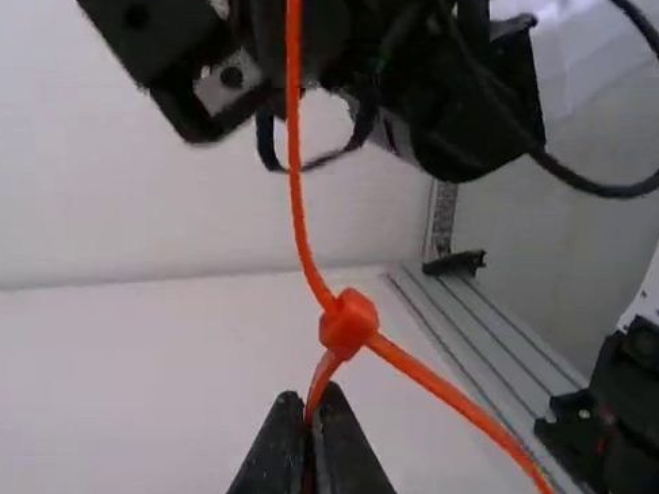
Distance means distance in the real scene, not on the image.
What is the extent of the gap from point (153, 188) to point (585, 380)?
2.146 feet

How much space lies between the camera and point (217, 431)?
1.866 feet

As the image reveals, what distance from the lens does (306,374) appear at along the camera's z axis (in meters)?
0.669

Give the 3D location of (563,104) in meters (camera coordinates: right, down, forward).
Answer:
(0.107, -0.065, 0.242)

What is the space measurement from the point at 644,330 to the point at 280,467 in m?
0.412

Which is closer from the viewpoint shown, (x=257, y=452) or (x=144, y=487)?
(x=257, y=452)

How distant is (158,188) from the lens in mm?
824

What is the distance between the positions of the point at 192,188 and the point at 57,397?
0.370 metres

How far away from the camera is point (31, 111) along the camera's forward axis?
0.731 meters

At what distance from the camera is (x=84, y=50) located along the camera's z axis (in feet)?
2.354

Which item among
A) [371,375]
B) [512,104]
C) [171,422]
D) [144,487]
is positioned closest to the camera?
[512,104]

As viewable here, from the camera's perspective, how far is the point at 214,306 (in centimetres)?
80.5

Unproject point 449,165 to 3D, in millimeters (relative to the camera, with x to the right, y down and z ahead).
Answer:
(52, -35, 230)

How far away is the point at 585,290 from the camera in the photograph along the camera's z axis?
1.132 metres

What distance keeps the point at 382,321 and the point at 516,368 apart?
0.211 metres

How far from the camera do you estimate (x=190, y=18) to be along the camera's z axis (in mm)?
126

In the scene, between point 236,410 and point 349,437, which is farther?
point 236,410
